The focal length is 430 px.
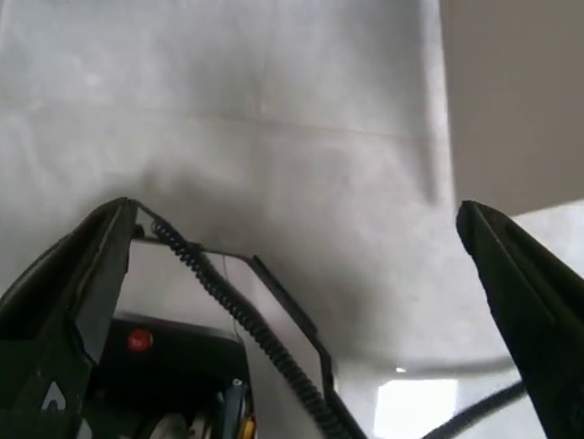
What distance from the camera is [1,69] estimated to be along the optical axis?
0.826 meters

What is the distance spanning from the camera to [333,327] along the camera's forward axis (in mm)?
733

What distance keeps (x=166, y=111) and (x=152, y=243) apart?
14.40 inches

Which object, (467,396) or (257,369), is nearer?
(257,369)

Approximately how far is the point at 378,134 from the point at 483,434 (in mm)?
513

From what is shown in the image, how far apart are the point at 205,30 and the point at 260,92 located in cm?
16.3

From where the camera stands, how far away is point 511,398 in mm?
686

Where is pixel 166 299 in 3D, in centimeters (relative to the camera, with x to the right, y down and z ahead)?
(-15.3, 9.6, 51.1)

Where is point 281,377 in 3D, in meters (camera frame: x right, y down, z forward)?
(-0.013, 0.180, 0.485)

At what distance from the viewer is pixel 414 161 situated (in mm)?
739

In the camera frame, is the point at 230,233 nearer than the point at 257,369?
No

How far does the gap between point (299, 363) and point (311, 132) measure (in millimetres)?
421

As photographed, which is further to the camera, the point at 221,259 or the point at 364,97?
the point at 364,97

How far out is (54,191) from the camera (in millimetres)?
806

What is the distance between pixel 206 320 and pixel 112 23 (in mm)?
639

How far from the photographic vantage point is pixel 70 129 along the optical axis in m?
0.808

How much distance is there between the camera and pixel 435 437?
696mm

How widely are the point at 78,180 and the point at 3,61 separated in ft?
0.981

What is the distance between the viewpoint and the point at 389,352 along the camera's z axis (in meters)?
0.720

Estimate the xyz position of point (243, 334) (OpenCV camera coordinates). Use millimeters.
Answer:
(-57, 134, 497)

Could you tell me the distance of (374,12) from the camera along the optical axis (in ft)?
2.508
